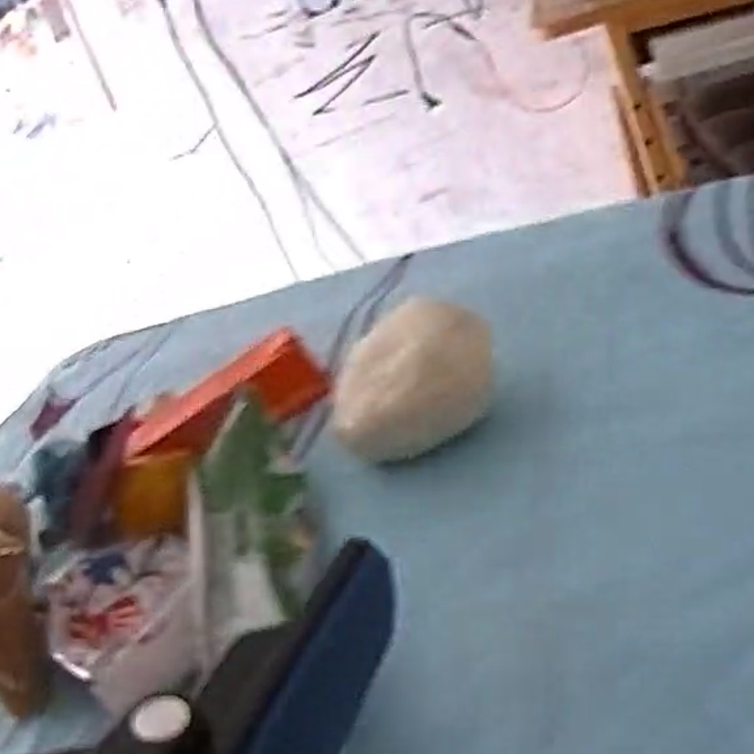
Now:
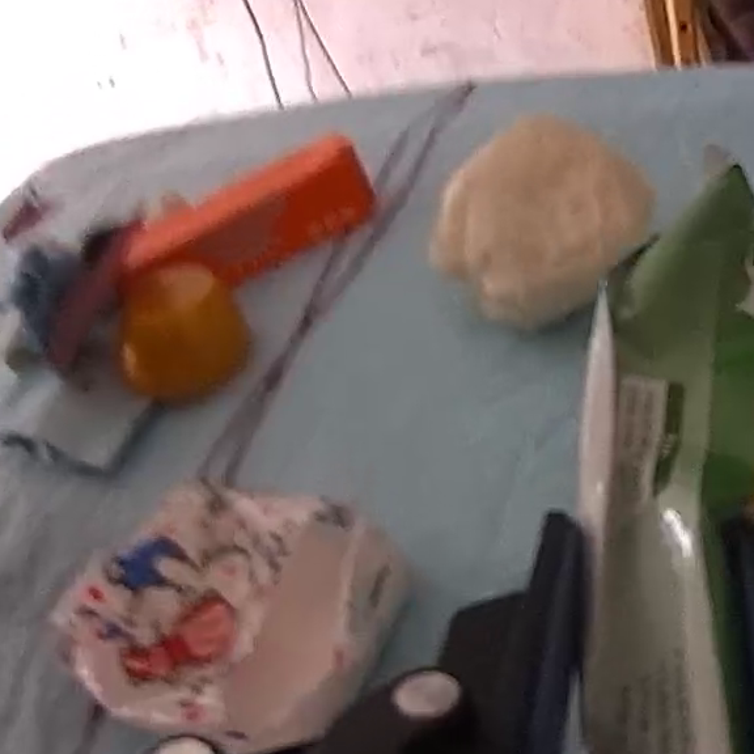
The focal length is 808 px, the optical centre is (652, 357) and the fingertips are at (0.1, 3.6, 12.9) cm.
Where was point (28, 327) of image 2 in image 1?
[49, 514]
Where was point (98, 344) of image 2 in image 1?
[109, 523]
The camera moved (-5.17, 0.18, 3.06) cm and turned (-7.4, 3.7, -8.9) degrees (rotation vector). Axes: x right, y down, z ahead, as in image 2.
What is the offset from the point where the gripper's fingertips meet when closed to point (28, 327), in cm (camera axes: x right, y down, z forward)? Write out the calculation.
In image 1: (49, 514)
Lens distortion: too large to triangulate
Estimated depth ≈ 20.6 cm
Right of the camera ≈ -20.5 cm
Down from the camera ≈ -1.0 cm
From the fingertips = (right, down, depth) - fingertips = (-20.5, -1.0, 20.6) - (0.1, 3.6, 12.9) = (-20.6, -4.6, 7.7) cm
Between the fingers? no
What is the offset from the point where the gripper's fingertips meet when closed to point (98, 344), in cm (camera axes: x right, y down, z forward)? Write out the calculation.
In image 1: (109, 523)
Lens distortion: too large to triangulate
Estimated depth ≈ 20.5 cm
Right of the camera ≈ -17.0 cm
Down from the camera ≈ -0.4 cm
From the fingertips = (right, down, depth) - fingertips = (-17.0, -0.4, 20.5) - (0.1, 3.6, 12.9) = (-17.1, -4.0, 7.6) cm
Between the fingers? no
